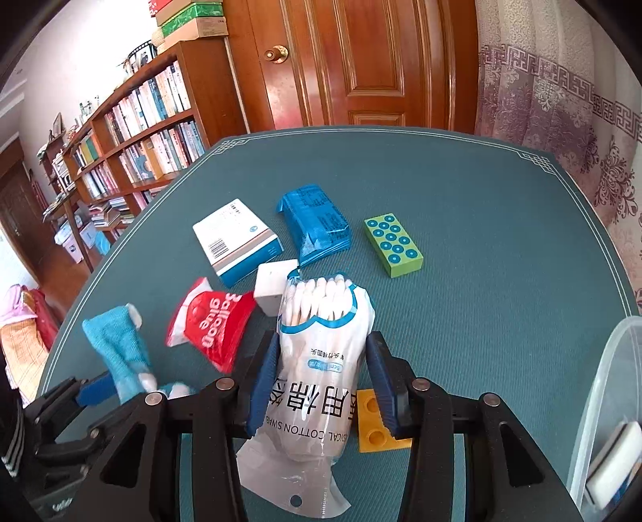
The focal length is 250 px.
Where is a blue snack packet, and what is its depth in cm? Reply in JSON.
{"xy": [319, 229], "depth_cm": 20.8}
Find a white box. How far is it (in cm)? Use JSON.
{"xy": [237, 241], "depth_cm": 22.0}
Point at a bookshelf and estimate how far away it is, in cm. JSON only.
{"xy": [215, 111], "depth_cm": 66.0}
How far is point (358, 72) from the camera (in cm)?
59.5
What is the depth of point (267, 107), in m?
0.756
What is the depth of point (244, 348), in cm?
17.2
